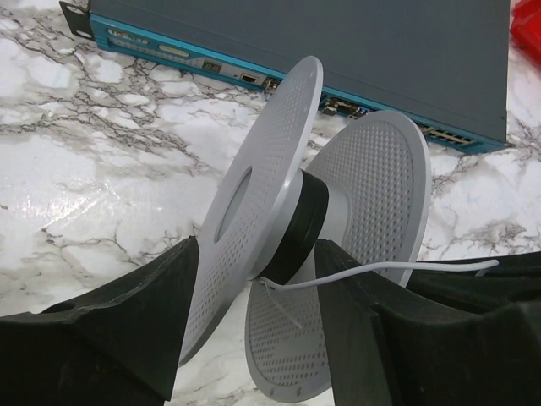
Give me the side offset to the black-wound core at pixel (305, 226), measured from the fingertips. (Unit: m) From here, 0.024 m to the right.
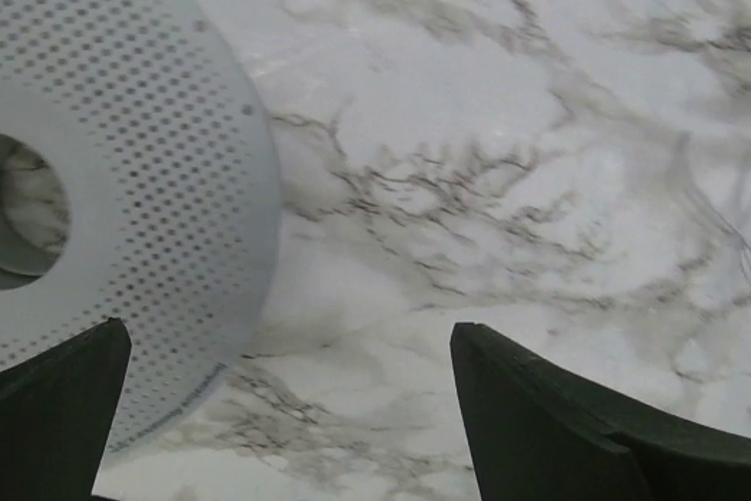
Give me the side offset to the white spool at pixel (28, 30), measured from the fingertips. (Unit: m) From here, 0.086 m to the left.
